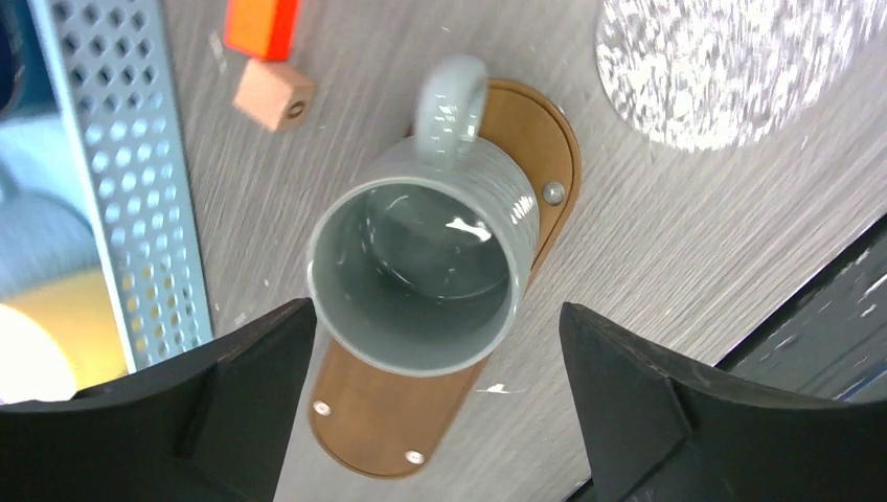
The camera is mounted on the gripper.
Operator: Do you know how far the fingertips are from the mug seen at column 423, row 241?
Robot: ~4.8 inches
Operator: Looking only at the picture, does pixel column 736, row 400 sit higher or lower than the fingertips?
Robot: lower
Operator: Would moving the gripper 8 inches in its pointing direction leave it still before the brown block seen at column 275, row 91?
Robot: nope
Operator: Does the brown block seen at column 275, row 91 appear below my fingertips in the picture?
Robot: nope
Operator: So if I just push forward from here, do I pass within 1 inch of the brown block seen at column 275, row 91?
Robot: nope
